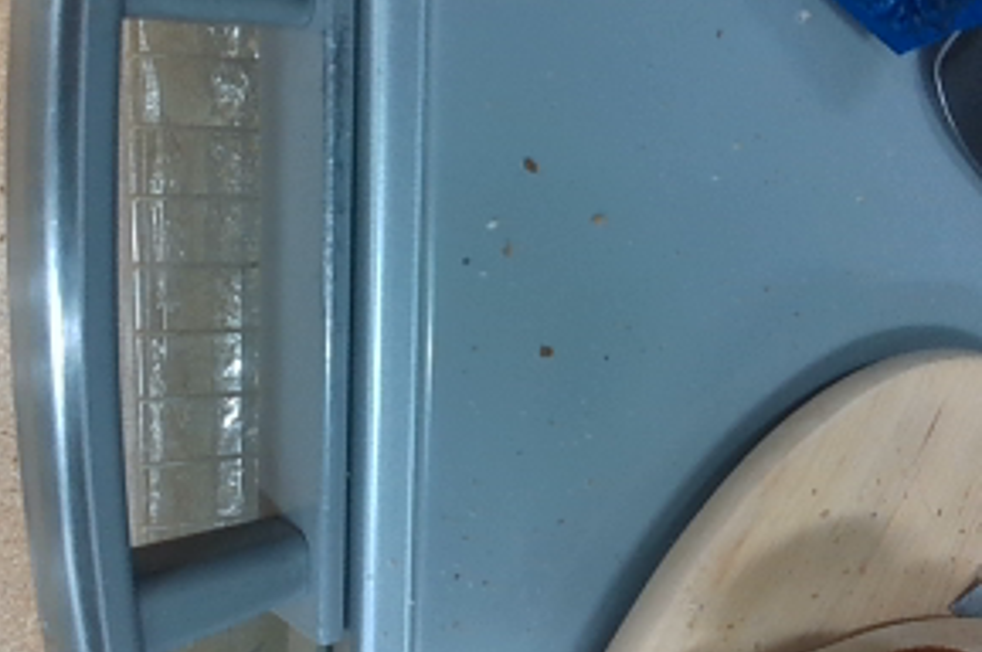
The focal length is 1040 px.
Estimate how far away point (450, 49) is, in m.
0.176
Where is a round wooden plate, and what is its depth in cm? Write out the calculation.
Position in the image: (844, 531)
Edge pixels: (754, 453), (815, 647)
Size in the image = sqrt((815 - 754)^2 + (647 - 453)^2) = 203 px
Real size ≈ 4.2 cm
Depth = focal length * real size / size in the image = 1040 * 4.2 / 203 = 21.5 cm
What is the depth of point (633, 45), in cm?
18.7
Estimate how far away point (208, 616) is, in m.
0.176
